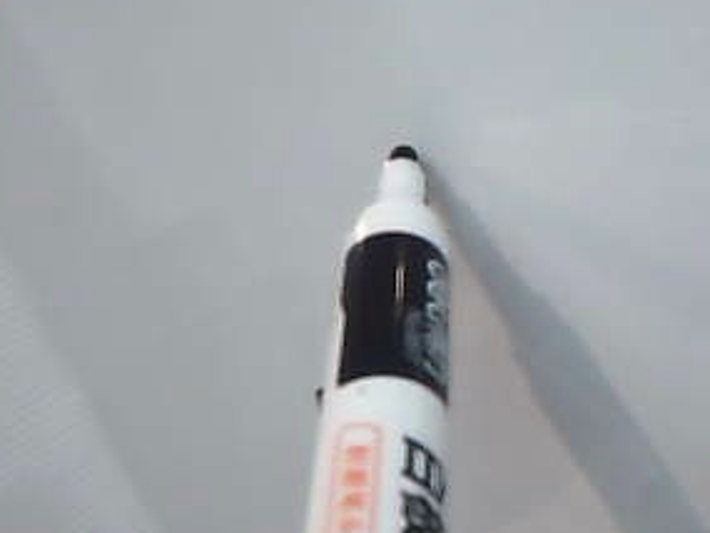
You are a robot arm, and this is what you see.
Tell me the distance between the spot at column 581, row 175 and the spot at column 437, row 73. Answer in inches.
approx 1.1 inches
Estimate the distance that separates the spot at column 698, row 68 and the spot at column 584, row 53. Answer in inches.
I get 0.7 inches.
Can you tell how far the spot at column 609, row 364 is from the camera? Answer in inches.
6.7 inches, roughly.
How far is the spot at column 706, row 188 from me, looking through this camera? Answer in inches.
6.0 inches.
